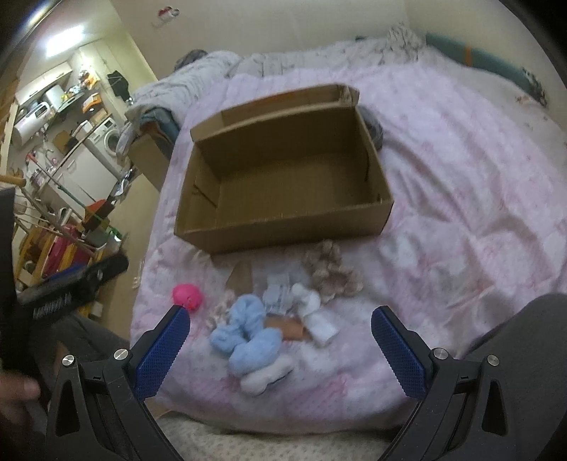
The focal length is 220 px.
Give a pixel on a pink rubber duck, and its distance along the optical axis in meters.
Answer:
[187, 296], 0.288 meters

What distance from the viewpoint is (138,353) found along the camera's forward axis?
63 millimetres

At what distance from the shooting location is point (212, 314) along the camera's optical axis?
288 millimetres

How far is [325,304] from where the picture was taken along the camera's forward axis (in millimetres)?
259

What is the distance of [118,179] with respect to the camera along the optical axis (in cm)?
215.9

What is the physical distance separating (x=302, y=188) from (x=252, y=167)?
0.395ft

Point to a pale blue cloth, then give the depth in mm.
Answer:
[280,294], 280 mm

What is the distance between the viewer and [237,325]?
23.6 centimetres

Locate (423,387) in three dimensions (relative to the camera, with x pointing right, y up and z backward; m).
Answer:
(0.049, -0.049, -0.052)

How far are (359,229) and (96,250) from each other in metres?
1.886

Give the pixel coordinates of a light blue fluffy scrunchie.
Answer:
[245,333]

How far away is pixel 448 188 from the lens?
27.8 centimetres

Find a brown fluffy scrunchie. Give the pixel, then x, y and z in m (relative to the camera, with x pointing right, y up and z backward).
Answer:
(330, 271), at (0.060, -0.032, -0.265)

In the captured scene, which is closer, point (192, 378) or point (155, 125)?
point (192, 378)

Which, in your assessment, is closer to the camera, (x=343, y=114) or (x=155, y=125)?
(x=343, y=114)

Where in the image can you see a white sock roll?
(316, 315)

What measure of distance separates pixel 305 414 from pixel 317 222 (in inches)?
8.87

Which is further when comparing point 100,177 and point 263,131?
point 100,177

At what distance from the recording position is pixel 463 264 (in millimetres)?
207

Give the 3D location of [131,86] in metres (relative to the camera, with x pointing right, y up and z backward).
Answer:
(-2.290, 2.428, -2.043)

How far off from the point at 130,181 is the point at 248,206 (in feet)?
8.025

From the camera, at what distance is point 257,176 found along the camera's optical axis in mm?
403
